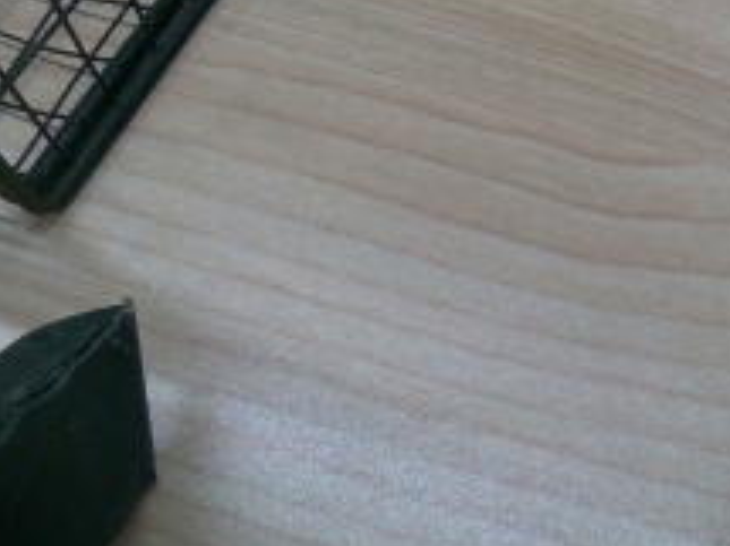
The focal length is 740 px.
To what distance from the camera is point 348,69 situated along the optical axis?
5.10 inches

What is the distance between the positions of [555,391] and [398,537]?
0.029 m

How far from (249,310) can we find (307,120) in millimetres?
35

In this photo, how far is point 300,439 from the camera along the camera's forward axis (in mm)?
100

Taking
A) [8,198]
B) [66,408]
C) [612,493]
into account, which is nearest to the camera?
[66,408]

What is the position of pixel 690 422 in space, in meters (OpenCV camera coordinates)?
(0.044, 0.020, 0.096)

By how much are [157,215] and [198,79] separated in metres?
0.028

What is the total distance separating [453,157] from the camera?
0.390ft

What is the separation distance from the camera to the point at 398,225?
0.374ft

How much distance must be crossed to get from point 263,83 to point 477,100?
37 millimetres

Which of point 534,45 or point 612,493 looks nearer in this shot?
point 612,493

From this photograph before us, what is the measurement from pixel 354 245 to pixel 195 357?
2.8 centimetres

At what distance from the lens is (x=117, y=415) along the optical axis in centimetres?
7.8

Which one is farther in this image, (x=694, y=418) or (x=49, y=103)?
(x=49, y=103)

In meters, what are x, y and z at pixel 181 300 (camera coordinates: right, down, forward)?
(-0.027, 0.004, 0.112)

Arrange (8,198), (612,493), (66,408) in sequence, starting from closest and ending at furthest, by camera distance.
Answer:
(66,408), (612,493), (8,198)

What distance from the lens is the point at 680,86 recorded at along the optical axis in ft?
0.400

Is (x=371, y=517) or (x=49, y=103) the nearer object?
(x=371, y=517)

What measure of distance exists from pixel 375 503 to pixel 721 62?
9.5 centimetres

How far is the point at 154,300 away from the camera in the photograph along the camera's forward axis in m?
0.112

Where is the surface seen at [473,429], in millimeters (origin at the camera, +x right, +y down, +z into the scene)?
(15, 21, 98)

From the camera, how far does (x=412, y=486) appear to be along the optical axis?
3.77 inches

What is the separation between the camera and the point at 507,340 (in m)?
0.104
